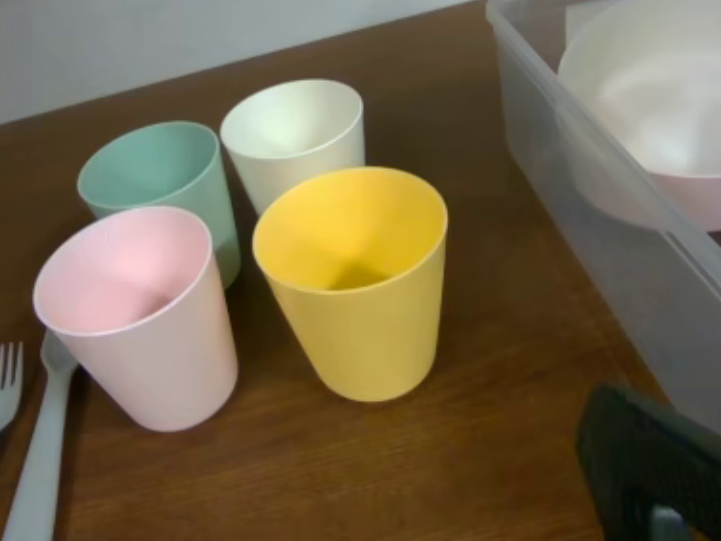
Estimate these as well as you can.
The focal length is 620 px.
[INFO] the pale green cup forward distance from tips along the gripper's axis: 0.266 m
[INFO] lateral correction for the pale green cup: Left: 0.078 m
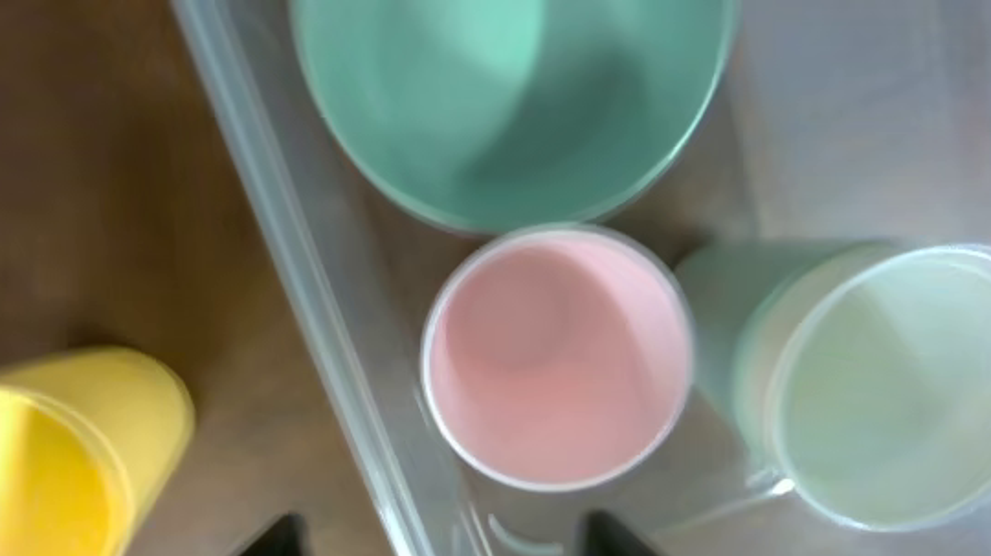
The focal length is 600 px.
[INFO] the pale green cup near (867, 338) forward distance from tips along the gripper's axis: 0.070 m
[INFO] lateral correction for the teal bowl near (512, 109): Right: 0.022 m
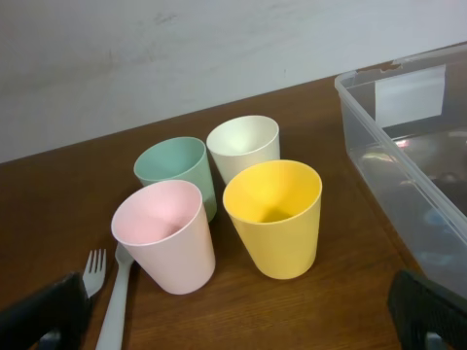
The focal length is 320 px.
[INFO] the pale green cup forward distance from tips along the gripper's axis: 0.266 m
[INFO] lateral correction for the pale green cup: Left: 0.078 m
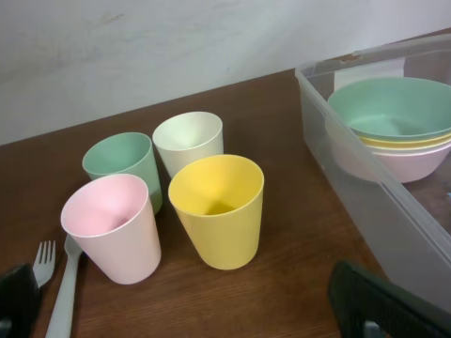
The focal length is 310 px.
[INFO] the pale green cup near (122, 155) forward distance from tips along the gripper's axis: 0.266 m
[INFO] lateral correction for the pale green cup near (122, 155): Left: 0.078 m
